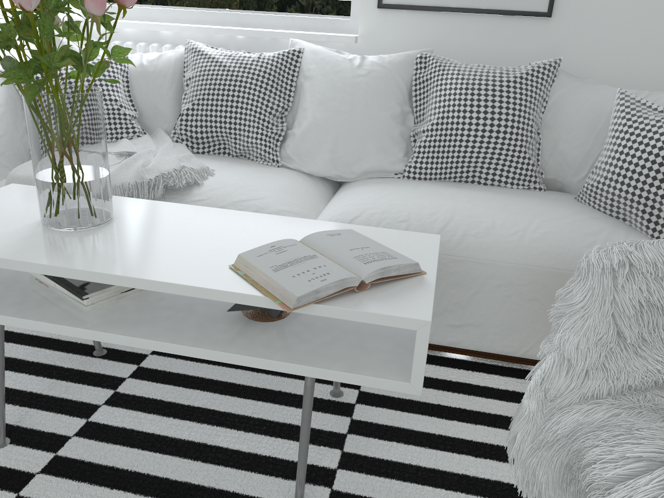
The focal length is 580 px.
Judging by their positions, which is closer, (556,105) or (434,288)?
(434,288)

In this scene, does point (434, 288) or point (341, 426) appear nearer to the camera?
point (434, 288)

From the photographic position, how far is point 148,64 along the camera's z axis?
93.2 inches

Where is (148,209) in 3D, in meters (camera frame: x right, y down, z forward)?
(-0.47, -0.10, 1.49)

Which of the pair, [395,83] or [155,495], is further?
[395,83]

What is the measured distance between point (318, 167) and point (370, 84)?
1.20 ft

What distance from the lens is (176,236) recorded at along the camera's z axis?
1326 millimetres

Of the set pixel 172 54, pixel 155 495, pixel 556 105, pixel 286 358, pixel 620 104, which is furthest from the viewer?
pixel 172 54

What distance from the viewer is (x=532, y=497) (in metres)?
0.92

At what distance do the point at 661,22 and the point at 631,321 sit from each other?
1.90 metres

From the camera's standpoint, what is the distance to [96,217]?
52.6 inches

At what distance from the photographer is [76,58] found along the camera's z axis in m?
1.26

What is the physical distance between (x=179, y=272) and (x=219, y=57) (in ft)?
4.64

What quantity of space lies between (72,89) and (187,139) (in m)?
0.94

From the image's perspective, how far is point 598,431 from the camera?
853 millimetres

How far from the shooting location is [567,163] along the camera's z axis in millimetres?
2045

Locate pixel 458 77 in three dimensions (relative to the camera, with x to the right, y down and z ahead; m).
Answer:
(0.46, -0.62, 2.09)

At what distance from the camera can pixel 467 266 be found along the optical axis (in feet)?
5.58

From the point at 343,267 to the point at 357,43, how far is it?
1.71 metres

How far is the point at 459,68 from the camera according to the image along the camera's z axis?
2127 mm

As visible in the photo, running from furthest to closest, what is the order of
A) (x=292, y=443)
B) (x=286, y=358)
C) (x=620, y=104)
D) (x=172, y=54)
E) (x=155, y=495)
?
1. (x=172, y=54)
2. (x=620, y=104)
3. (x=292, y=443)
4. (x=155, y=495)
5. (x=286, y=358)

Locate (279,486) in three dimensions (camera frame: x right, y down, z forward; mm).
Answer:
(-120, 543, 1317)

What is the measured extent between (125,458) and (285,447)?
0.38m
